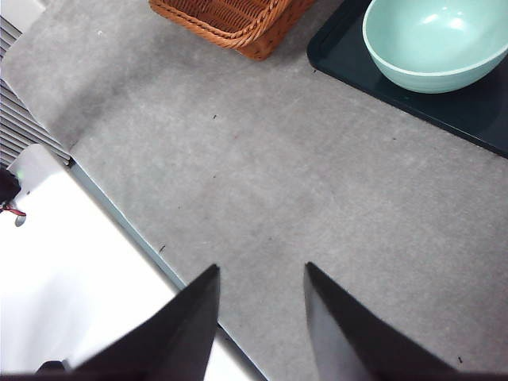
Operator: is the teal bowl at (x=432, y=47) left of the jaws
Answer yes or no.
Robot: No.
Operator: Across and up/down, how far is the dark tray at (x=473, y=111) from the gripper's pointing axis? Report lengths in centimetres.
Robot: 18.0 cm to the right / 2.4 cm up.
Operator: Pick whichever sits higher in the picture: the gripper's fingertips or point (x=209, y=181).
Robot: Point (x=209, y=181).
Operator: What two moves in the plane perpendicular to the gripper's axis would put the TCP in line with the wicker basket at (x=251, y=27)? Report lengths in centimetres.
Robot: 0.9 cm to the left / 9.3 cm up.
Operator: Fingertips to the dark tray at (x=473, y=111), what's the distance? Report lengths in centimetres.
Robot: 27.2 cm.
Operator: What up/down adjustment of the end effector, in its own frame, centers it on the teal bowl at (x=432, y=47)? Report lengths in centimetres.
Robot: 7.5 cm up.
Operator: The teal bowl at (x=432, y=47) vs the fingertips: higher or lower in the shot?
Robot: Higher.
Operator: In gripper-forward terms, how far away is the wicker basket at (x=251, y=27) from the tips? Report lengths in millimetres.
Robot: 282 mm.
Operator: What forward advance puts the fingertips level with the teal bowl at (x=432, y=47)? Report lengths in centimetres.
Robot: 26.2 cm.
